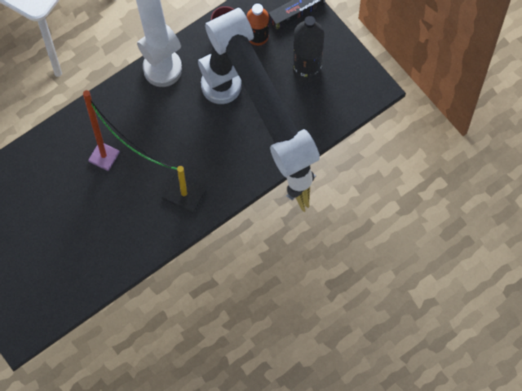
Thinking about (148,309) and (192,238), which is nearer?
(192,238)

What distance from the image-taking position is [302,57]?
4.079 m

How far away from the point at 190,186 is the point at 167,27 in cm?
47.3

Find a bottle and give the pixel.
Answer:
(258,24)

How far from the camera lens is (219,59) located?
153.84 inches

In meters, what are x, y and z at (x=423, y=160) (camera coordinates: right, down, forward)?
(0.587, -0.125, 4.984)

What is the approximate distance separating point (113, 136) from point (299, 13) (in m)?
0.695

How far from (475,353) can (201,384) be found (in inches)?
37.15

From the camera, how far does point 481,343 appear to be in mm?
4733

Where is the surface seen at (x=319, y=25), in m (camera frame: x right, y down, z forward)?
(0.169, -0.494, 4.011)

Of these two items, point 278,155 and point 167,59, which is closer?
point 278,155

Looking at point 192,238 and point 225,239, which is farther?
point 225,239

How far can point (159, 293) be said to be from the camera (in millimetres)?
4803

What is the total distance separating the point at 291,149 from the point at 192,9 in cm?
173.6

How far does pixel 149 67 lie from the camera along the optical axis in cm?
420.8

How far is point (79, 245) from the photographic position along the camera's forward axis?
403.4 centimetres

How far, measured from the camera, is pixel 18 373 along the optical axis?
470.1cm

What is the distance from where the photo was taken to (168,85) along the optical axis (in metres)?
4.213
